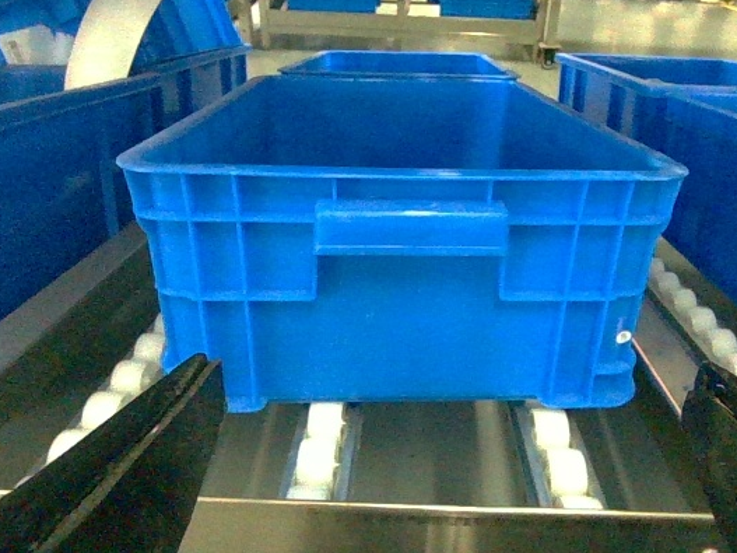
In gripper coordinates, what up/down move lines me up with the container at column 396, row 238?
It's 3.3 in down.
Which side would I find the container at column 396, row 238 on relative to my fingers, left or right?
Going by the photo, left.
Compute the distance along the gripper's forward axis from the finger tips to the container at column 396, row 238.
Approx. 7.1 in.
